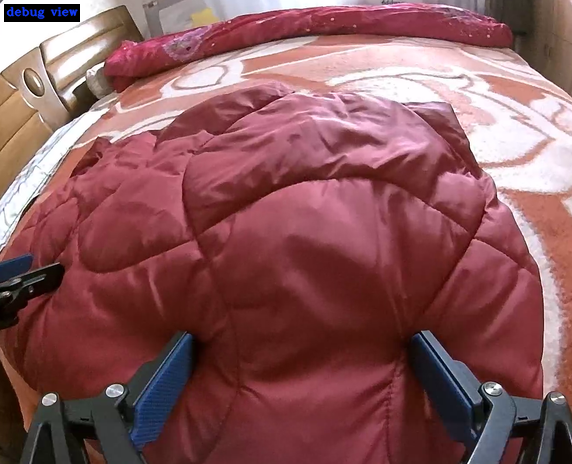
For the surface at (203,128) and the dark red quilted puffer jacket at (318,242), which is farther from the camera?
surface at (203,128)
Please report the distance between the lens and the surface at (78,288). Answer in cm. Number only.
11.1
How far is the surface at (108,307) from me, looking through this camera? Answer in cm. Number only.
10.6
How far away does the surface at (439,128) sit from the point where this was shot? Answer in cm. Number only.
16.2
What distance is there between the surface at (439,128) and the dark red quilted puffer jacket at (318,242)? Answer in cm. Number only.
13.8
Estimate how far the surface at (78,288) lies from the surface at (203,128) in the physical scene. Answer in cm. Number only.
14.7
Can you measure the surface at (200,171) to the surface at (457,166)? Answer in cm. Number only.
15.8
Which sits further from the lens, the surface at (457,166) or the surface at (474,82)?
surface at (474,82)
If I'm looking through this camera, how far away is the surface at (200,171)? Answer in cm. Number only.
14.9
